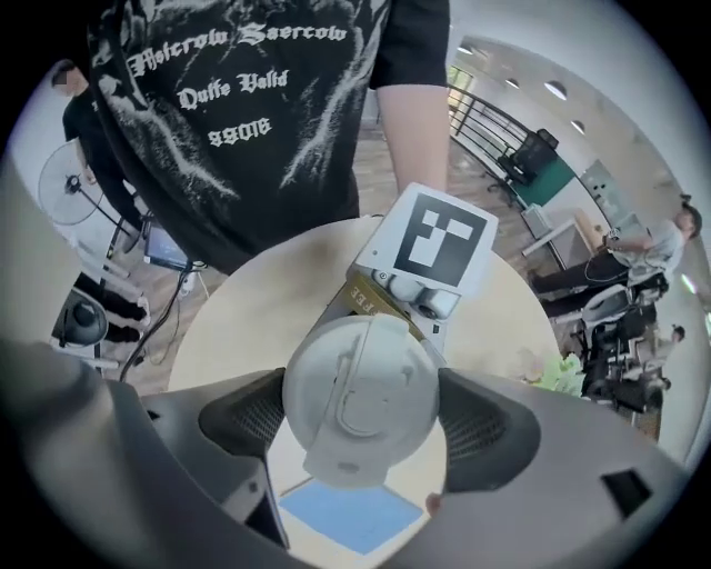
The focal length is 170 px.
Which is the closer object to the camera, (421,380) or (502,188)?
(421,380)

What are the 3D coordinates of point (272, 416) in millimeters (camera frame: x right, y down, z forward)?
(-42, 63, 64)

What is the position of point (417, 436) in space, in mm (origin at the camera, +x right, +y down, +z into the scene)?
(28, 71, 62)

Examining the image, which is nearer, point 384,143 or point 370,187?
point 370,187

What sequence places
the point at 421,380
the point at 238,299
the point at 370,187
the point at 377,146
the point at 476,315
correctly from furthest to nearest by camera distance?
the point at 377,146, the point at 370,187, the point at 476,315, the point at 238,299, the point at 421,380

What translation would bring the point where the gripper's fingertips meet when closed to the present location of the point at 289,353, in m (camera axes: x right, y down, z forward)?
(-0.106, 0.054, 0.141)

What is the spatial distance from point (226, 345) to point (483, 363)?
0.48 meters

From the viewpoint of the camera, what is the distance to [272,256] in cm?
30.2

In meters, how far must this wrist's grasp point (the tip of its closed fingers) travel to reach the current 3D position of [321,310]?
0.18

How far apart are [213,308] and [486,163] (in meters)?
3.68

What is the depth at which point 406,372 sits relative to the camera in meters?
0.07

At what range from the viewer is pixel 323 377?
0.07m

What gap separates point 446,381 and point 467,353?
280 millimetres

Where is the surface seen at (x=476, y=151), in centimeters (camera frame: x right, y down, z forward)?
(206.2, -240.3, 212.7)

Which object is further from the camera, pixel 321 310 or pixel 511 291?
pixel 511 291

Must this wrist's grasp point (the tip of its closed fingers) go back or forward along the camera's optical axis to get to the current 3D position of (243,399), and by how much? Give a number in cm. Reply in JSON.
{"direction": "back", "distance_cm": 6.0}

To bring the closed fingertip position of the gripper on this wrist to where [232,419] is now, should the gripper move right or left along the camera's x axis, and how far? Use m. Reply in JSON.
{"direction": "left", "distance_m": 0.035}

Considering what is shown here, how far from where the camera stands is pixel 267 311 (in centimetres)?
26.6

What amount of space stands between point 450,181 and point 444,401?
2.38 meters

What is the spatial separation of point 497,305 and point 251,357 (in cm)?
51.2

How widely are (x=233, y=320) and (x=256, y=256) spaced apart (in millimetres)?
131

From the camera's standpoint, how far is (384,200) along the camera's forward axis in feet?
4.67

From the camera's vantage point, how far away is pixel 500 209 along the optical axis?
5.542 ft

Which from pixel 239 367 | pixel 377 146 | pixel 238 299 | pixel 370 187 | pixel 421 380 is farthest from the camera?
pixel 377 146

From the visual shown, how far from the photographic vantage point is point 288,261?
0.30 m

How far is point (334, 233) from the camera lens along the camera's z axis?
33.7cm

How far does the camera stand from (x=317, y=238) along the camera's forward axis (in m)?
0.33
